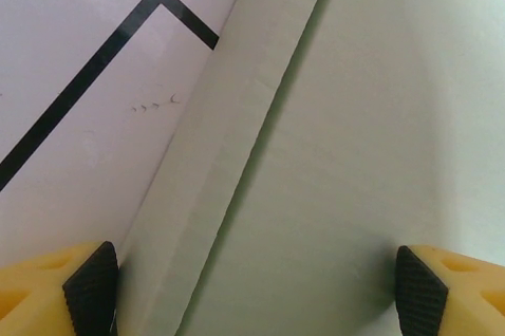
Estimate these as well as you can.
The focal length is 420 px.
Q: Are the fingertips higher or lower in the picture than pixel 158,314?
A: Higher.
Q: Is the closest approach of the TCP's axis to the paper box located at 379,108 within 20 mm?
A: Nope.
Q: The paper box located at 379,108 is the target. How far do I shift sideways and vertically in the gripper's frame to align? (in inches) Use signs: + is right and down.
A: (1.0, -1.3)
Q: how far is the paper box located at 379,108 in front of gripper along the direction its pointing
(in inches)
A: 0.5
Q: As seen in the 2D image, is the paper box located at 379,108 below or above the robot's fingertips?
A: Above.
